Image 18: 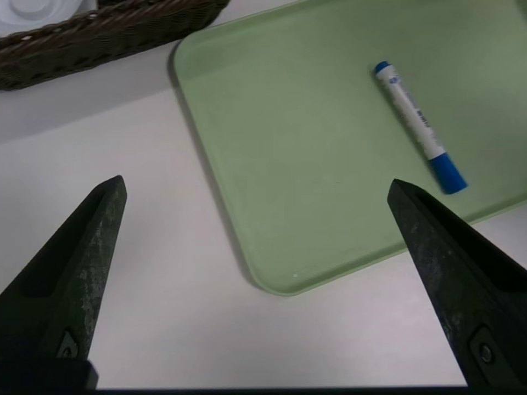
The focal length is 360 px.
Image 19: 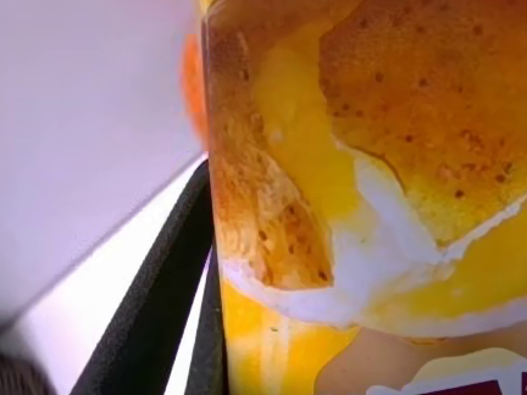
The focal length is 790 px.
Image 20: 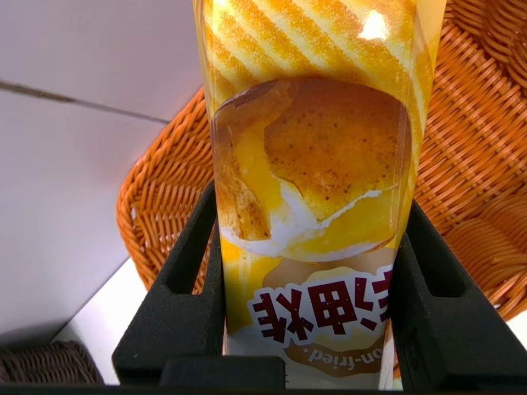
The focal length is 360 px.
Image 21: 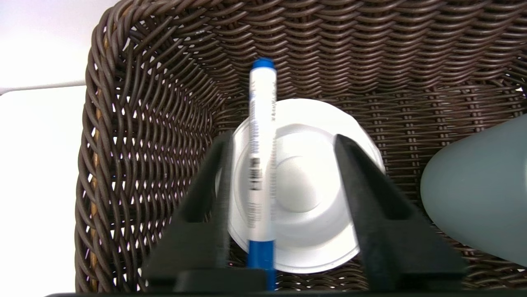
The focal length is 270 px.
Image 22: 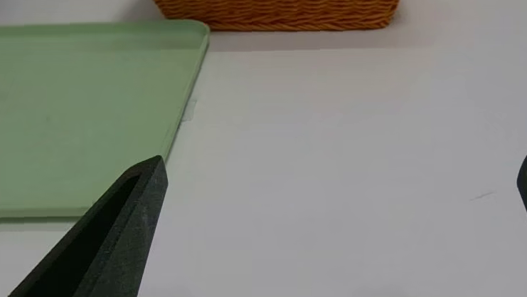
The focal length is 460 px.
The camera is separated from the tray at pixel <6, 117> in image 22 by 0.365 meters.
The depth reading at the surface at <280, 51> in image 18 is 0.367 meters.
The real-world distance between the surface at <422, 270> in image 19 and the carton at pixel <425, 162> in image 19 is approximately 0.012 meters.
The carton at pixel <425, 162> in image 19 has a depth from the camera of 0.080 meters.
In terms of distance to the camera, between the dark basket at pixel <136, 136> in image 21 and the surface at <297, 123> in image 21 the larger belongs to the surface at <297, 123> in image 21.
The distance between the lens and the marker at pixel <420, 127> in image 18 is 0.352 meters.
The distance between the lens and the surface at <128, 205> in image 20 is 0.268 meters.
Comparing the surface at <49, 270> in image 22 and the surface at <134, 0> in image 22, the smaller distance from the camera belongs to the surface at <49, 270> in image 22.
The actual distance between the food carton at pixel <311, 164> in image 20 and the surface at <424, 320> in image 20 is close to 0.042 meters.
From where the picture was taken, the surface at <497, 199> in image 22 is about 0.255 meters away.
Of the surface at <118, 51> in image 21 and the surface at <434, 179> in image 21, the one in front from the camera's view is the surface at <118, 51> in image 21.
